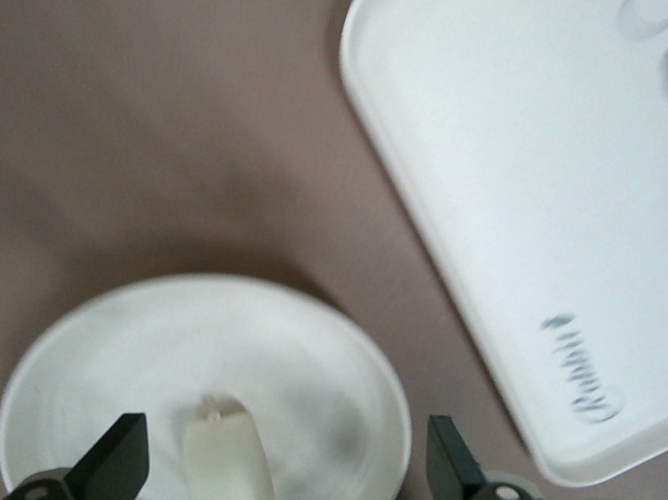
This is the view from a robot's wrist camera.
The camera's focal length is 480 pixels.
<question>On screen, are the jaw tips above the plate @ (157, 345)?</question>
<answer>no</answer>
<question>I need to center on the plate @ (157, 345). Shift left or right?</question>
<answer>left</answer>
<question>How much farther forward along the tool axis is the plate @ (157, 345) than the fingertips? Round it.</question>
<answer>0.06 m</answer>
